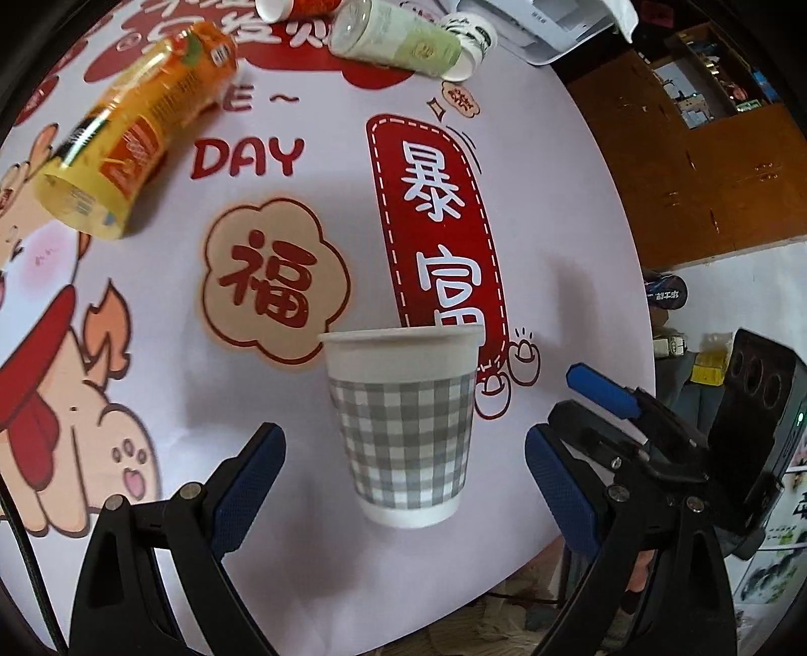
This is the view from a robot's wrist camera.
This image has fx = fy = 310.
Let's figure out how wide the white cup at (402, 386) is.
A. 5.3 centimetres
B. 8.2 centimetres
A.
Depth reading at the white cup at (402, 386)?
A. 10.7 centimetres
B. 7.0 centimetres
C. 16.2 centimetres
A.
